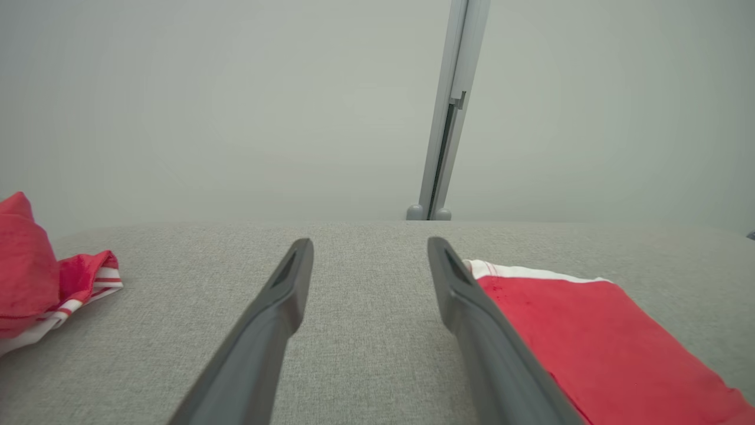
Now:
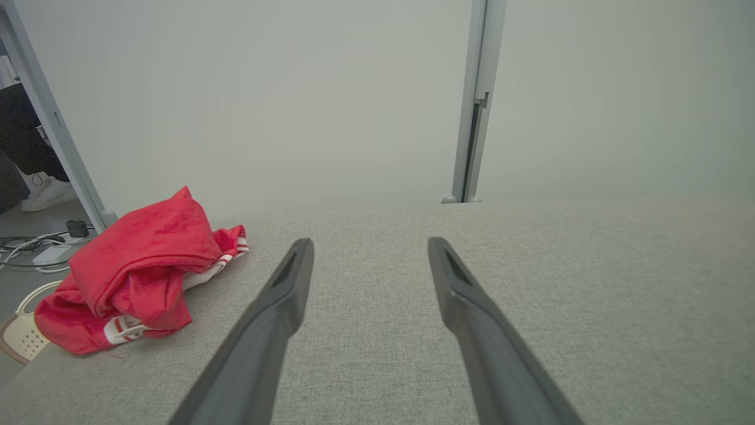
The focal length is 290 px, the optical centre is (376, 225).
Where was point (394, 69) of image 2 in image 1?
[359, 55]
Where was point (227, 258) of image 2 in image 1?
[72, 306]
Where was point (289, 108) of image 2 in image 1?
[230, 90]
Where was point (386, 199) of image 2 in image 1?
[345, 204]
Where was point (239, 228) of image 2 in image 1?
[106, 254]
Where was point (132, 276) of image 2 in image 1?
out of view
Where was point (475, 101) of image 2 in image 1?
[450, 101]
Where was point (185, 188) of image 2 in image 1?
[19, 194]
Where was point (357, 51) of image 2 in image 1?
[315, 28]
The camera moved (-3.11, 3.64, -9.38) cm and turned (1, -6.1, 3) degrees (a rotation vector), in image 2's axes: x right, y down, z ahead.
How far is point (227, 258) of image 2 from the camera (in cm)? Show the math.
Same point in image 1: (72, 306)
Lens distortion: too large to triangulate
Depth by eye ≈ 30.8 cm
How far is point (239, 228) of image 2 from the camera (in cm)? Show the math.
Same point in image 1: (106, 254)
Lens distortion: too large to triangulate
Depth by eye ≈ 34.2 cm
